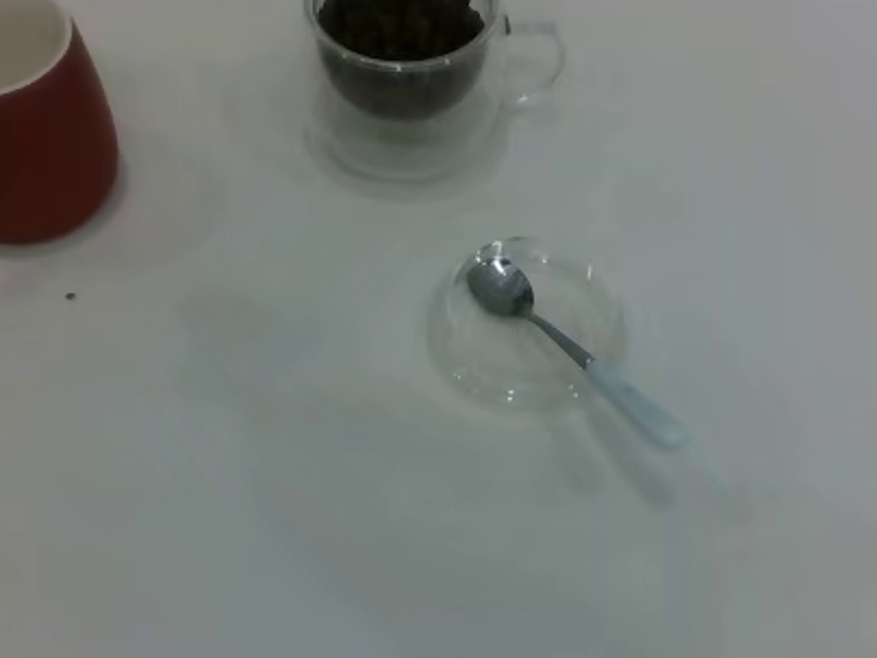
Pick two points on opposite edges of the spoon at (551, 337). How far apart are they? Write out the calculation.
Physical size ≈ 12.2 cm
Opposite edges: (475, 264), (668, 449)
Apparent size = √((668 − 475)² + (449 − 264)²) = 267 px
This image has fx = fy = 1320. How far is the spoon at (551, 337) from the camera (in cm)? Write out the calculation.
Depth = focal length × physical size / apparent size = 1320 × 12.2 / 267 = 60.3 cm
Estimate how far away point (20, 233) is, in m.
0.591
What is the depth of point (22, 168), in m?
0.560
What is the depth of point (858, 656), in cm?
50.0
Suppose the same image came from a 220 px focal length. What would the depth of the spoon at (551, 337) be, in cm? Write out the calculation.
Depth = focal length × physical size / apparent size = 220 × 12.2 / 267 = 10.1 cm
